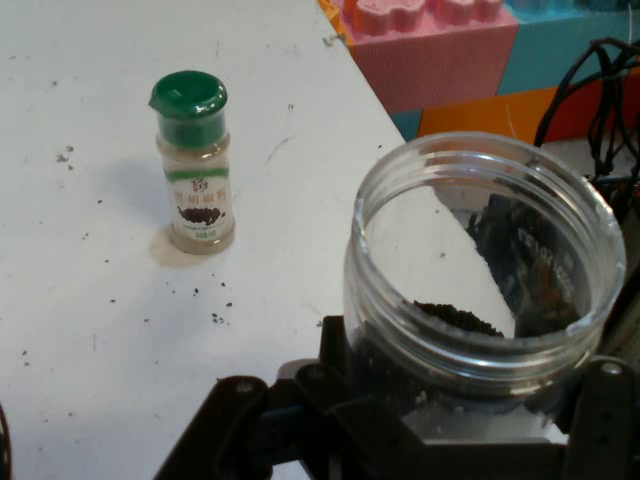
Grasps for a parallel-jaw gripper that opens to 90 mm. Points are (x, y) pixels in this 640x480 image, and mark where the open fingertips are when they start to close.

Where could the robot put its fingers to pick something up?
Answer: [[135, 145], [253, 131]]

